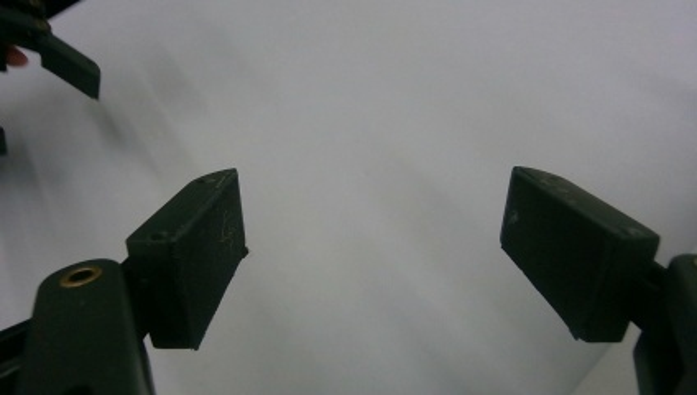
The point at <18, 249> has a depth from the camera of 26.3 cm.
The point at <336, 244> appears at a camera distance of 21.2 cm.
From where the picture was taken, the point at <380, 88> is about 26.2 cm away.
From the camera's viewpoint, the farther of the point at <86, 249> and the point at <602, 366> is the point at <86, 249>.
Looking through the camera, the point at <443, 65> is about 26.0 cm away.
